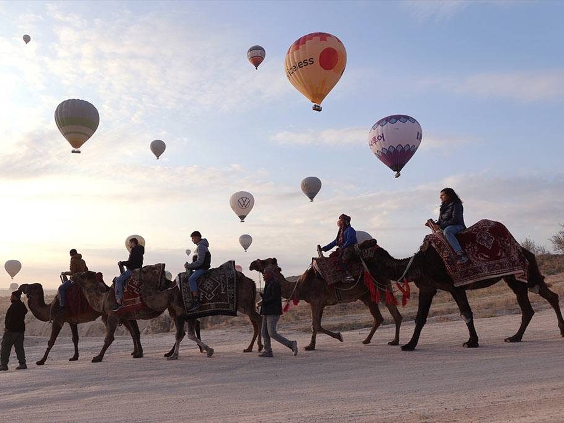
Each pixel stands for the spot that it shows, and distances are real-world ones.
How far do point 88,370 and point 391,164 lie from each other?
70.8 ft

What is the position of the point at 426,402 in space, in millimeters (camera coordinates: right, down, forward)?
(1920, 2534, 7617)

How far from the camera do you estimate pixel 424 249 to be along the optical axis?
12.9 m

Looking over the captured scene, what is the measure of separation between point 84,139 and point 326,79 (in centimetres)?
1427

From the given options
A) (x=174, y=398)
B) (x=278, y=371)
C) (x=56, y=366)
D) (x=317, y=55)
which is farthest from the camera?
(x=317, y=55)

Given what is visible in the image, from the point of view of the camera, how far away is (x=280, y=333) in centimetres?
1947

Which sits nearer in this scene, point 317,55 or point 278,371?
point 278,371

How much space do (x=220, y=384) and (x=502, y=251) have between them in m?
6.74

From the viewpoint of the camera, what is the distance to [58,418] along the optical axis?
8.20 m

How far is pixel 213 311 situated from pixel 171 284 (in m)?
1.58

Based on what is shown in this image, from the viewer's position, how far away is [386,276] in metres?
13.1

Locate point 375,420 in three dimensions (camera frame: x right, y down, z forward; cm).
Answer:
(111, 247, 679)

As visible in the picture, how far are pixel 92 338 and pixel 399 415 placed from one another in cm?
1929

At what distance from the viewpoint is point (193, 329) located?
13764 millimetres

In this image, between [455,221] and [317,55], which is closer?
[455,221]

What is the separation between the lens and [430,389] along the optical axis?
8.48m

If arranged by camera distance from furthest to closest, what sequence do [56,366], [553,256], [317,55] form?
[553,256], [317,55], [56,366]

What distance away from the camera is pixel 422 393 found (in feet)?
26.9

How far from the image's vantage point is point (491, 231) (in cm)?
1268

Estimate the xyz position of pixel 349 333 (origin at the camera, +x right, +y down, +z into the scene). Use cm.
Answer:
(205, 369, 1736)

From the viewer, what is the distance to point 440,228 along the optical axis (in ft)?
41.8

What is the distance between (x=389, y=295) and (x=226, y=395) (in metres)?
5.45

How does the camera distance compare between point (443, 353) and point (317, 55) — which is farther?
point (317, 55)
